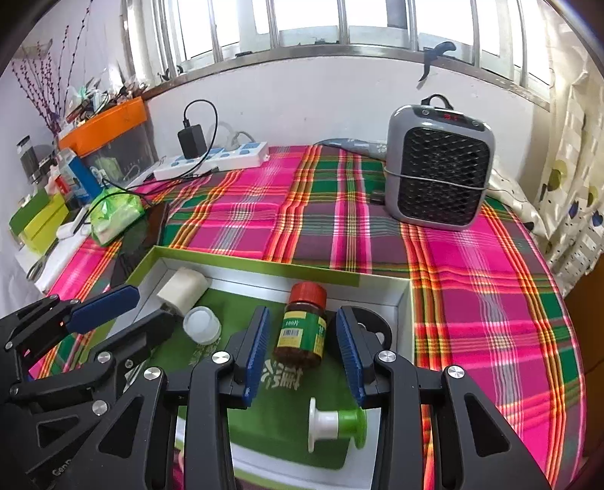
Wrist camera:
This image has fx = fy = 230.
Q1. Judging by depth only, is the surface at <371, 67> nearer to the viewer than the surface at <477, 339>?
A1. nope

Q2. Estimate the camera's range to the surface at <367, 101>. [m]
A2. 0.388 metres

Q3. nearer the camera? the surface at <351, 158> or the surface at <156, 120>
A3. the surface at <351, 158>

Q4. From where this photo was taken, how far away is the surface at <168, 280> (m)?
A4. 0.217 metres

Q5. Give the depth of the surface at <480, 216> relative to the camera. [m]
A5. 0.255 metres

